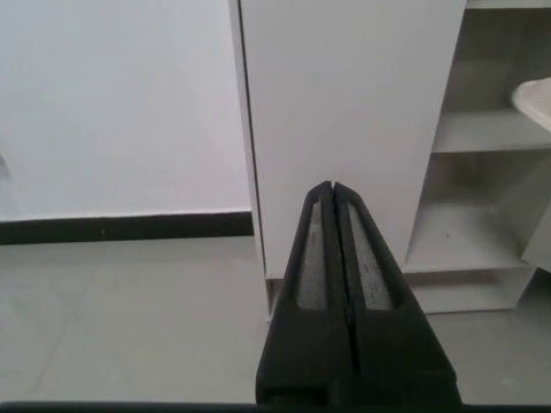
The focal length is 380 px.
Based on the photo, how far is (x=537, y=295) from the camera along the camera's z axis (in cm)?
64.3

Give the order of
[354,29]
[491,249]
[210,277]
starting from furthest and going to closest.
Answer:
[210,277] → [491,249] → [354,29]

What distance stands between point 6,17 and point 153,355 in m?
0.532

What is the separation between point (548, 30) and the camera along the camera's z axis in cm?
47.5

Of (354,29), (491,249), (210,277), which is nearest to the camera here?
(354,29)

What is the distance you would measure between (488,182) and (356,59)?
1.358ft

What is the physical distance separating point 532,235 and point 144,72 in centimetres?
62.0

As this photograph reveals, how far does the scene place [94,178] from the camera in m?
0.694

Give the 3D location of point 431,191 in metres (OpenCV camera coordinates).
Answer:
(0.277, -0.027, 0.654)

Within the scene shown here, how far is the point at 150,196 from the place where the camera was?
2.357 feet

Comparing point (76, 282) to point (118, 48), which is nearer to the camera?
point (118, 48)

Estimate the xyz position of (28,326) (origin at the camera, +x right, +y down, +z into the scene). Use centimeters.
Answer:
(-41.1, 20.0, 64.2)

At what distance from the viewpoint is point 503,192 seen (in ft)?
1.916

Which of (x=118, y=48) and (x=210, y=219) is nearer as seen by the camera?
(x=118, y=48)

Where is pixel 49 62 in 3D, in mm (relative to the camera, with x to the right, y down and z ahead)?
(-336, -215, 579)

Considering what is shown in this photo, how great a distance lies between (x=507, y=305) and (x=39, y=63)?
84.7 cm

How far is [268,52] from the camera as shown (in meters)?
0.353

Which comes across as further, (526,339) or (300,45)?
(526,339)

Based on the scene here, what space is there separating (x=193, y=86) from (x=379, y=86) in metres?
0.330

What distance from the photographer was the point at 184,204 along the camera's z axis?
0.729 metres

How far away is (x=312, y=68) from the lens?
36.3 centimetres

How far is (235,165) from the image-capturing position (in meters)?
0.682

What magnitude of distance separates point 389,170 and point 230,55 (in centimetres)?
30.4
